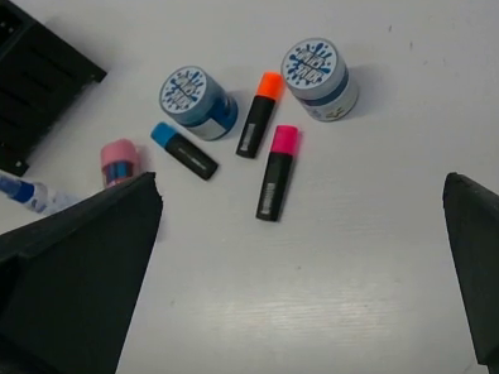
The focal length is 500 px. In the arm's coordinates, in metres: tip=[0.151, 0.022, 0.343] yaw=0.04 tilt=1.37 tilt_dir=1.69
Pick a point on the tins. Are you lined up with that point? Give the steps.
Tins: pixel (320, 75)
Going straight down, the gripper lands at: (453, 311)
Error right in the picture ≈ -0.095 m
Error up in the picture ≈ 0.215 m
Picture right, in the arm's axes = (cos(yaw), sin(yaw)) = (cos(0.04), sin(0.04)) = (0.999, 0.040)
Picture up, in the arm's axes = (-sin(yaw), cos(yaw)) = (-0.040, 0.999)
Move = error right × picture right + error up × picture up = -0.095 × (0.999, 0.040) + 0.215 × (-0.040, 0.999) = (-0.104, 0.211) m
Target = tip + move = (0.151, 0.022) + (-0.104, 0.211) = (0.047, 0.233) m
Length of the move = √((-0.104)² + 0.211²) = 0.235 m
Lined up (within 0.02 m)? 0.235 ≥ 0.02, so no
